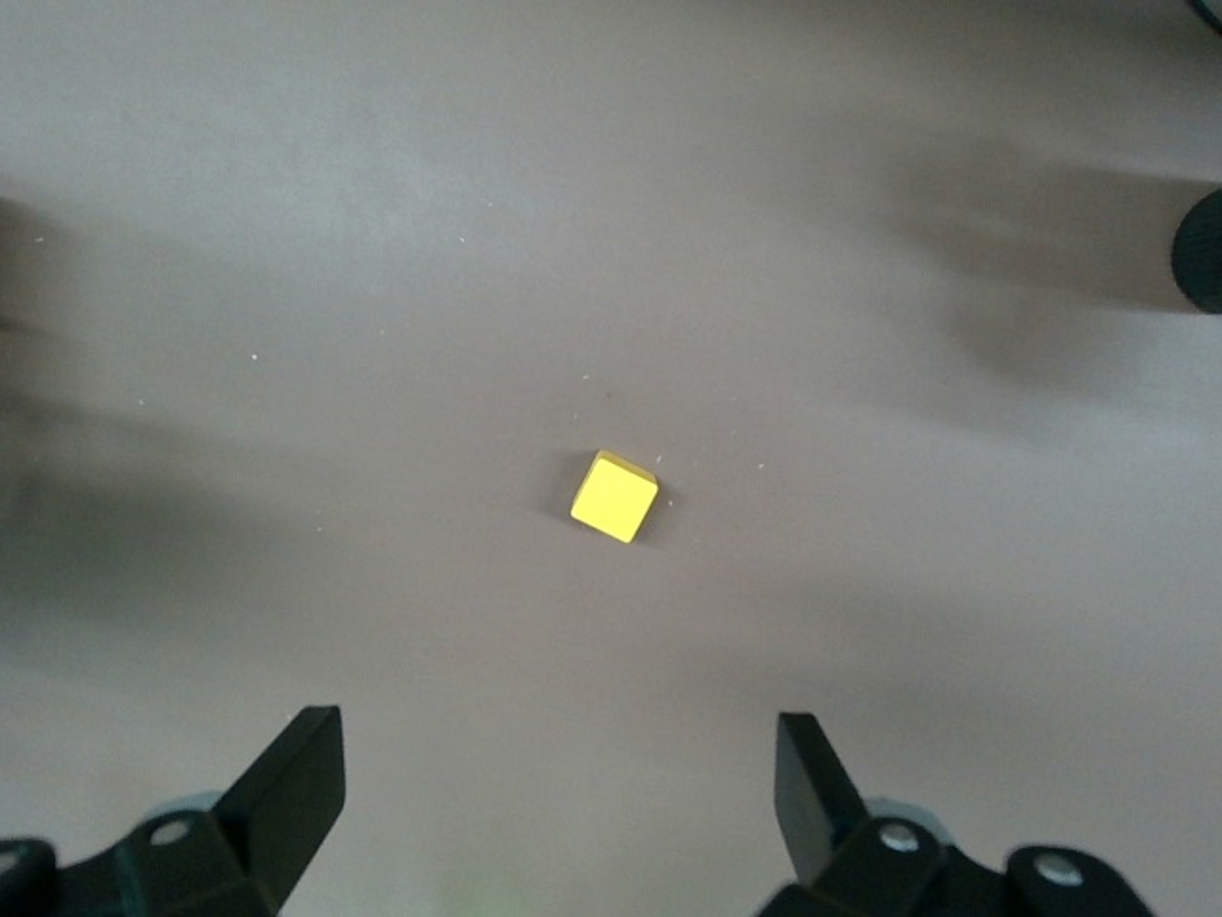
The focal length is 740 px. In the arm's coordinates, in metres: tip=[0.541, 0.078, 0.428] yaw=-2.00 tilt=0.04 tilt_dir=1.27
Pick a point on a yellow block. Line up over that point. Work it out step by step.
Yellow block: pixel (617, 491)
Going straight down, the gripper lands at: (615, 479)
Offset right in the image: about 0.001 m
Offset up in the image: about -0.010 m
Image right, in the arm's axes = (cos(yaw), sin(yaw)) = (cos(-2.00), sin(-2.00)) = (-0.416, -0.909)
Image up, in the arm's axes = (-sin(yaw), cos(yaw)) = (0.909, -0.416)
Move = offset right * image right + offset up * image up = 0.001 * (-0.416, -0.909) + (-0.010) * (0.909, -0.416) = (-0.010, 0.003) m
New position = tip + move = (0.541, 0.078) + (-0.010, 0.003) = (0.531, 0.081) m
Distance to move = sqrt((-0.010)^2 + 0.003^2) = 0.010 m
Lined up before the move (within 0.02 m)? 0.010 < 0.02, so yes
